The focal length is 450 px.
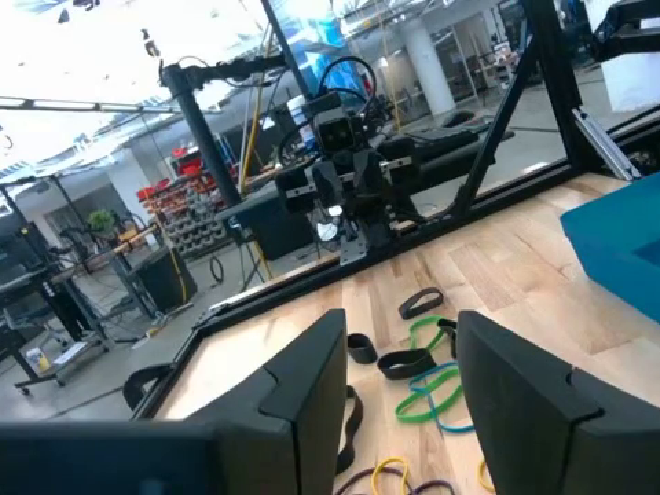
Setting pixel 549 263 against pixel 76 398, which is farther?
pixel 76 398

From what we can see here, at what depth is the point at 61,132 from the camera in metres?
4.313

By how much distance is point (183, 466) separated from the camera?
3.5 centimetres

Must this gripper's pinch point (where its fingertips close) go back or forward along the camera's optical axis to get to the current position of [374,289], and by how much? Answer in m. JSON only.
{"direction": "forward", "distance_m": 0.459}

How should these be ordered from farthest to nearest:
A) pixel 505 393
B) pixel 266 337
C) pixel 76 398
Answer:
pixel 76 398 → pixel 266 337 → pixel 505 393

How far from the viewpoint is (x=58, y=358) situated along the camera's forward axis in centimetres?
342.5

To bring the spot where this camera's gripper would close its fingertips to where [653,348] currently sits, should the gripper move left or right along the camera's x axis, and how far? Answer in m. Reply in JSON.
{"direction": "right", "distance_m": 0.206}

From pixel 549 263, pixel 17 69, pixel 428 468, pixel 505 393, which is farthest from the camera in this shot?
pixel 17 69

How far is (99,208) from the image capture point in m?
4.304

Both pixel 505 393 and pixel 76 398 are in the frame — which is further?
pixel 76 398

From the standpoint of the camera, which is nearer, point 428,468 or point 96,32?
point 428,468

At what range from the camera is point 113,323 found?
392.2 cm

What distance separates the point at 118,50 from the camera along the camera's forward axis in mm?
4170

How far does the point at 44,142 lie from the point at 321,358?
5.041 m

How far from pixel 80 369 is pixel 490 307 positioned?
12.013ft

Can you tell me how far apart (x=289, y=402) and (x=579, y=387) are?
0.142 ft

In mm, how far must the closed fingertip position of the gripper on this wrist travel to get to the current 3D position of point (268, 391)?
50

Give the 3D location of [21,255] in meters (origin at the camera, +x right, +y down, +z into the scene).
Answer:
(-2.484, 0.061, 3.756)

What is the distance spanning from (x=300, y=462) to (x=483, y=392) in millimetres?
43

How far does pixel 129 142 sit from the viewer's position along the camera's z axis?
4.414 meters

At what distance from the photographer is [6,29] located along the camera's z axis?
3775 millimetres

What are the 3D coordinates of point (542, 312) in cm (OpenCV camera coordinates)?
(18.6, 5.7, 37.5)

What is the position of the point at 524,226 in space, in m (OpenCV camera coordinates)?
(0.239, -0.026, 0.530)

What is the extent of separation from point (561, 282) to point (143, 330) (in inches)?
139.97

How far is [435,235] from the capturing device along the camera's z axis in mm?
650

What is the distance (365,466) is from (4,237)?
14.228ft

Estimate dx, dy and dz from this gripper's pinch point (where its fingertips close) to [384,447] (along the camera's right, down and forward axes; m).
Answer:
(0.021, 0.125, 0.209)
